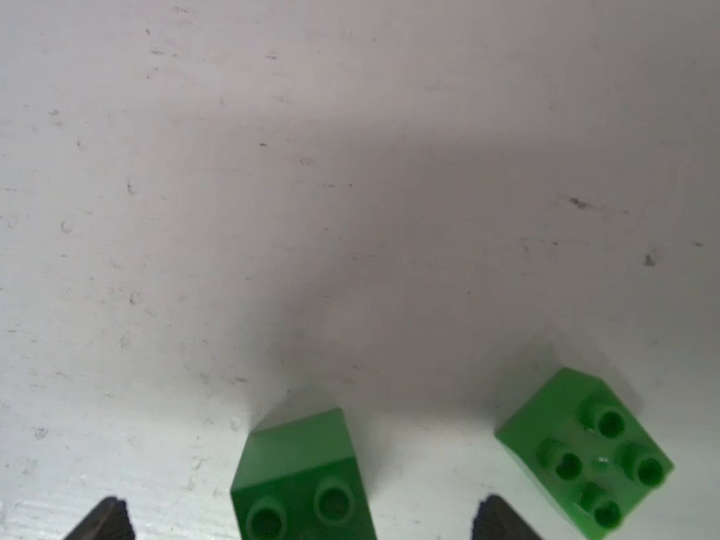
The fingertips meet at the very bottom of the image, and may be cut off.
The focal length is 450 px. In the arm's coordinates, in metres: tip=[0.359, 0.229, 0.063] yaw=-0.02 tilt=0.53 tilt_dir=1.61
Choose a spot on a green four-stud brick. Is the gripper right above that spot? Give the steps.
Green four-stud brick: pixel (311, 534)
Going straight down, the gripper lands at: (307, 491)
Gap right in the image ≈ 0.001 m
Gap up in the image ≈ -0.009 m
Image right, in the arm's axes = (cos(yaw), sin(yaw)) = (cos(-0.02), sin(-0.02)) = (1.000, -0.020)
Image up, in the arm's axes = (-sin(yaw), cos(yaw)) = (0.020, 1.000)
Move = gap right × image right + gap up × image up = 0.001 × (1.000, -0.020) + (-0.009) × (0.020, 1.000) = (0.001, -0.009) m
New position = tip + move = (0.359, 0.229) + (0.001, -0.009) = (0.360, 0.220) m
Length of the move = √(0.001² + (-0.009)²) = 0.009 m
Lined up (within 0.02 m)? 0.009 < 0.02, so yes
